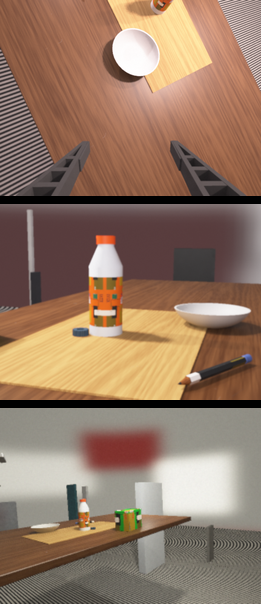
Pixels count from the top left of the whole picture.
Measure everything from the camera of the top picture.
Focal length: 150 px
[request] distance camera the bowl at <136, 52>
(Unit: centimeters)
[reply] 42.9 centimeters.
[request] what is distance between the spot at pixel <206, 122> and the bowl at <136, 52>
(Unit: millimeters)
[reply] 316 millimeters.
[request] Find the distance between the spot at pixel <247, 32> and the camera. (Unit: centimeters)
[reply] 192.9 centimeters.
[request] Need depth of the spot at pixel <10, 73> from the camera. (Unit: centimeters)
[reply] 103.6 centimeters.
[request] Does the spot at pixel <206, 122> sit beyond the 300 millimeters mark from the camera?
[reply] Yes.
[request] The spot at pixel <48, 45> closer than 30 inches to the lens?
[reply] Yes.
